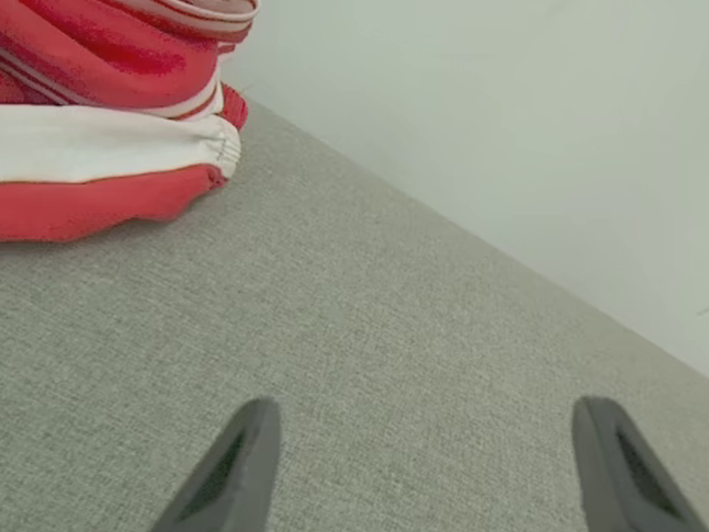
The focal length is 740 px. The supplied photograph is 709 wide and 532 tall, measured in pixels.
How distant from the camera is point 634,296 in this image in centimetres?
62.5

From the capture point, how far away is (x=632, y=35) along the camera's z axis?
0.545 m

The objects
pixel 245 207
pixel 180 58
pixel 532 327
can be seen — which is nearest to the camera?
pixel 180 58

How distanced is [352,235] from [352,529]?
0.165 meters

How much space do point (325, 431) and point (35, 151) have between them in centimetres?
12.7

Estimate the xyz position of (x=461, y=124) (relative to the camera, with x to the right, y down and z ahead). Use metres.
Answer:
(0.083, -0.109, 0.590)

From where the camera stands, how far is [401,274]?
1.128 feet

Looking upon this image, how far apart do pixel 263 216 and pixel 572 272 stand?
1.233 ft

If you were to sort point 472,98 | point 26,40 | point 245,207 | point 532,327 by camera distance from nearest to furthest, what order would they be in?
point 26,40
point 245,207
point 532,327
point 472,98

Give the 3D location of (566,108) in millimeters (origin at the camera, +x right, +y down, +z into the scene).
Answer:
(161, -120, 572)

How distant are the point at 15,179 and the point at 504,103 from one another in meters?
0.416

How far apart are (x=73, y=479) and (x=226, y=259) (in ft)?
0.368

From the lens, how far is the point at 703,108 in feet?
1.825

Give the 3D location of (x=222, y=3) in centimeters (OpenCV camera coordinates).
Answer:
(-4.7, -9.4, 28.3)

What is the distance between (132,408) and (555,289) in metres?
0.304

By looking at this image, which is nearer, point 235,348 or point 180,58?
point 235,348

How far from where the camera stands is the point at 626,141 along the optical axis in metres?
0.575

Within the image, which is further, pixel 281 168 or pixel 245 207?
pixel 281 168

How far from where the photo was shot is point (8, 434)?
19.1cm

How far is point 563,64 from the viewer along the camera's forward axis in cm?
56.0

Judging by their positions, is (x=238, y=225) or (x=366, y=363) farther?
(x=238, y=225)

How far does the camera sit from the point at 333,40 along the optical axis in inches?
22.86

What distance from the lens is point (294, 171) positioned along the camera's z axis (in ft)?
1.240
